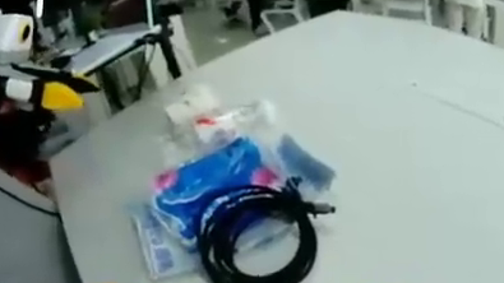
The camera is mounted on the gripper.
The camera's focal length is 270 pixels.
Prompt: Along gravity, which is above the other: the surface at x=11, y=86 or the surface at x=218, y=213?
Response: The surface at x=11, y=86

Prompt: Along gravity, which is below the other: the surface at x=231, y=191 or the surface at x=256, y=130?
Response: The surface at x=256, y=130

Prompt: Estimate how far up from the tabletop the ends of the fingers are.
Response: Around 0.100 meters

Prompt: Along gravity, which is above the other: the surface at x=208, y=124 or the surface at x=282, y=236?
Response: The surface at x=208, y=124

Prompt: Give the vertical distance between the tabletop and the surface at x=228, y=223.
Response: Around 0.023 meters

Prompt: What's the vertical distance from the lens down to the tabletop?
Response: Around 0.224 meters

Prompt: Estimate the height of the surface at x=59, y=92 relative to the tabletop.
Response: Around 0.170 meters

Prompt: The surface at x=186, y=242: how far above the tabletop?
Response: Around 0.016 meters

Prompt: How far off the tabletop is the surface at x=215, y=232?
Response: Around 0.023 meters

